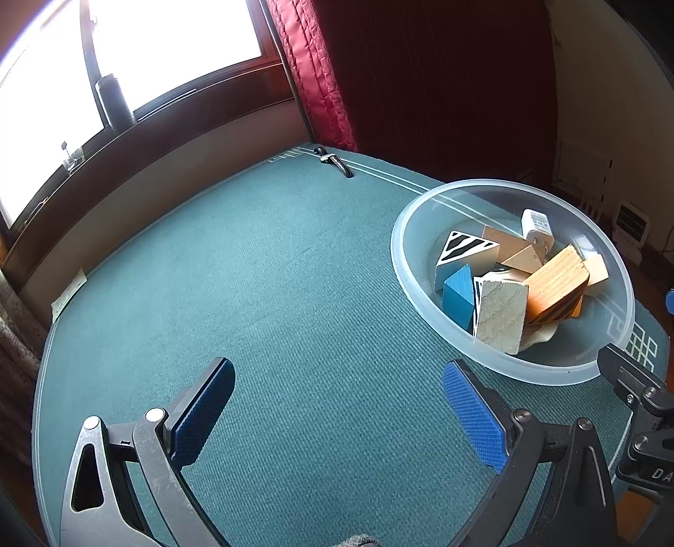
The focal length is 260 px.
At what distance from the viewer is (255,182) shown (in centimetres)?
44.0

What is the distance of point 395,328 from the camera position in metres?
0.179

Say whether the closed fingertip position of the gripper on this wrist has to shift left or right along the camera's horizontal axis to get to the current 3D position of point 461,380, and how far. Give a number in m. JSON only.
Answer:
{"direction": "right", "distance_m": 0.050}

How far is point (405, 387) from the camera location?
5.82 inches

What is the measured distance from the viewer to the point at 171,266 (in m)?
0.309

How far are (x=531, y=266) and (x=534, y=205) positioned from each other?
0.417ft

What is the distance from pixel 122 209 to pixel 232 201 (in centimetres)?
33.7

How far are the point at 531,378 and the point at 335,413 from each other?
116mm

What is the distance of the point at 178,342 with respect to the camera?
21.0 centimetres

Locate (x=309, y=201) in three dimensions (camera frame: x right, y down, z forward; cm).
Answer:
(-3.7, -11.4, 33.5)

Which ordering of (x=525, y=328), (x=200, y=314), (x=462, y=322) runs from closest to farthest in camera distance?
(x=525, y=328), (x=462, y=322), (x=200, y=314)

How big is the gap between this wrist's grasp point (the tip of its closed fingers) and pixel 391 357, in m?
0.051

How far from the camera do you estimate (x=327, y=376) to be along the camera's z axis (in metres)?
0.164

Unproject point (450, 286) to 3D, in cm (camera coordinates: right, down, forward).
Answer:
(7.3, 0.0, 15.6)

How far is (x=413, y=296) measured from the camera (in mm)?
153

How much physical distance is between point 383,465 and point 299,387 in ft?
0.246

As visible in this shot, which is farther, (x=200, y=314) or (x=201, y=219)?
(x=201, y=219)

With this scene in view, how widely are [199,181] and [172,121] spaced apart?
17.3 centimetres

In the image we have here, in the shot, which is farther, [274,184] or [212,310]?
[274,184]

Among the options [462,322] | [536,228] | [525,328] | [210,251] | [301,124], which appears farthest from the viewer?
[301,124]

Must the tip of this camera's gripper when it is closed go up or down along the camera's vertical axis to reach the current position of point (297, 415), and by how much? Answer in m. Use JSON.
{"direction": "down", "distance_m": 0.047}

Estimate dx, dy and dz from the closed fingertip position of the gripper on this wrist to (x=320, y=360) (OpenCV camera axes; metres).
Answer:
(-0.011, 0.016, 0.043)

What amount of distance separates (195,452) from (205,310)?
189 mm

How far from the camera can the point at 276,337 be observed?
0.640 ft

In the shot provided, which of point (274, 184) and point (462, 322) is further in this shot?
point (274, 184)

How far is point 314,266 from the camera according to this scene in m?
0.241

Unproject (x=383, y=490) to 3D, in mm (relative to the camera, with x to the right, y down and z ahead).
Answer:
(25, 111, 107)
